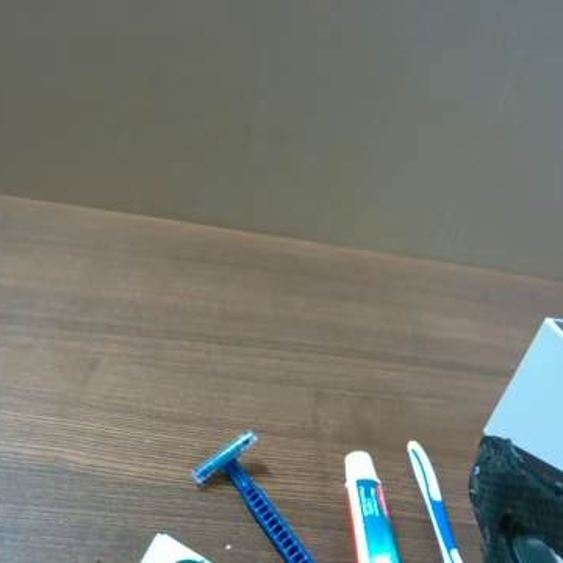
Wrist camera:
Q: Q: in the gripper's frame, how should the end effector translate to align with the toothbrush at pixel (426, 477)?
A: Right: 120 millimetres and down: 173 millimetres.
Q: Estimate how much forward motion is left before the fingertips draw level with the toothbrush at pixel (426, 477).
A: Approximately 156 millimetres.
